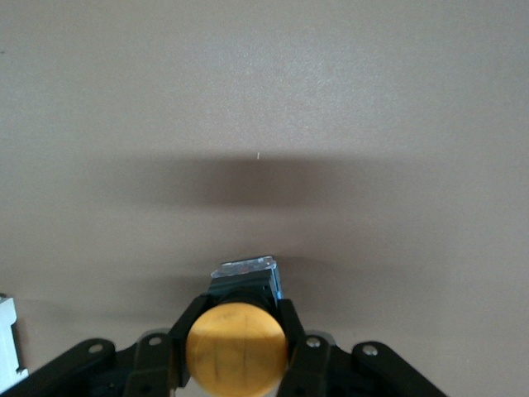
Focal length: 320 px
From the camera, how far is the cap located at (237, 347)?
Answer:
Around 11.9 centimeters
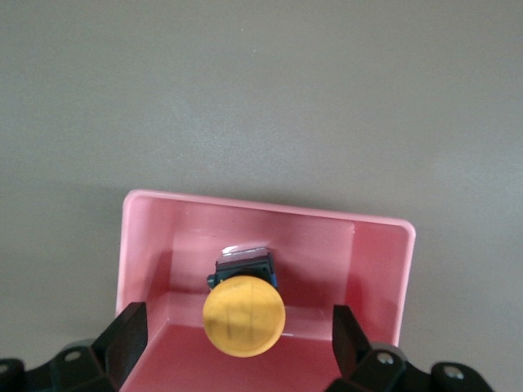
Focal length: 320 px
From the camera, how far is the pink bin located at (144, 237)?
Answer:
Around 17.1 centimeters
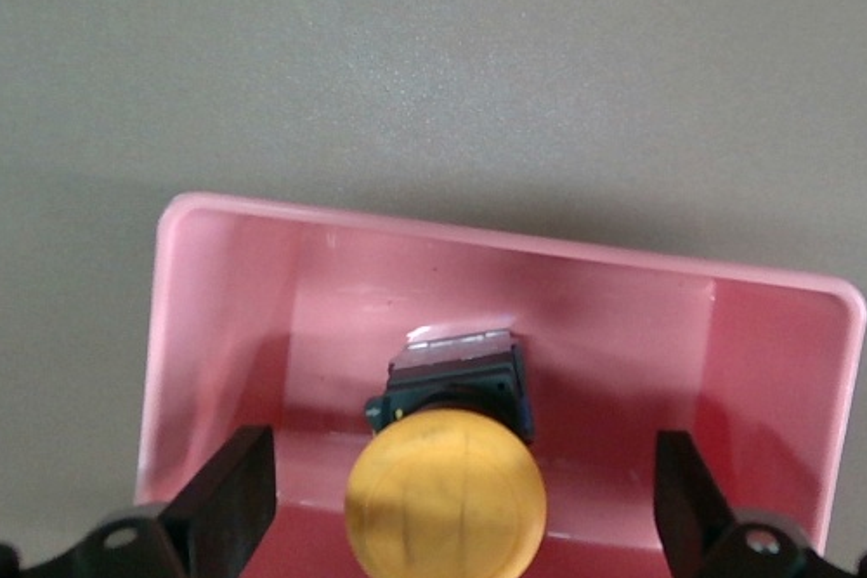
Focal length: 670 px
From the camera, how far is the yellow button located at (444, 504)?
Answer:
Around 12.6 centimeters
